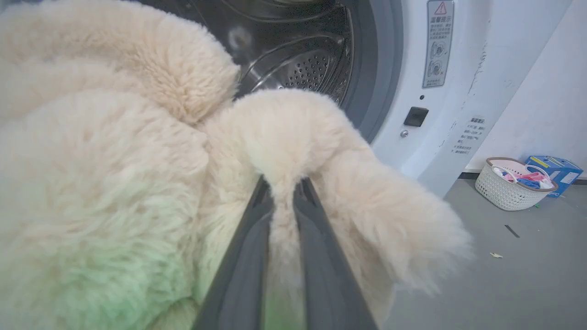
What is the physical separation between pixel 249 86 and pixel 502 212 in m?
1.20

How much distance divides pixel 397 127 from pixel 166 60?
0.782 feet

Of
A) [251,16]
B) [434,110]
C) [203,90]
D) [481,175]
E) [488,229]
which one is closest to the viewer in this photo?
[203,90]

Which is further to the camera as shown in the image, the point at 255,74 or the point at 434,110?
the point at 255,74

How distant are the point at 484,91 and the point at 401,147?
100 mm

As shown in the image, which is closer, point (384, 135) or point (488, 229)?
point (384, 135)

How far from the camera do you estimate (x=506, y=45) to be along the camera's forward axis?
0.20m

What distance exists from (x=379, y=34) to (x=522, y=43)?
0.477 feet

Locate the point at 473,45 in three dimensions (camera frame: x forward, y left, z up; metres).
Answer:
(0.204, -0.174, 0.109)

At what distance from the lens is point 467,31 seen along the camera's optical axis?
0.660 ft

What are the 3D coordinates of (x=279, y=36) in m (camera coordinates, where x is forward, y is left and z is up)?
(0.529, 0.027, 0.294)

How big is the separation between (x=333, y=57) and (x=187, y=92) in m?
0.54

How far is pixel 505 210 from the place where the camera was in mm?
972

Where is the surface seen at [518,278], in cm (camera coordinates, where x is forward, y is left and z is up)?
(66.9, -73.2, -38.4)

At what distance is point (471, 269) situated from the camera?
0.68m

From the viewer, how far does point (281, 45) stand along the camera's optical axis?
542 millimetres

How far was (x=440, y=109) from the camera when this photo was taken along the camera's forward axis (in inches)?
9.78

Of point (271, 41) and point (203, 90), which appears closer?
point (203, 90)

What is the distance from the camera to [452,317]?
1.789 ft

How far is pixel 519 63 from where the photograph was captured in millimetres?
213

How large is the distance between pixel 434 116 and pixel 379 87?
3.33 inches

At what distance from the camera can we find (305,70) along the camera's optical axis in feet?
1.90

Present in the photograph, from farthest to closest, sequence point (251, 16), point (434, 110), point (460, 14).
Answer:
1. point (251, 16)
2. point (434, 110)
3. point (460, 14)
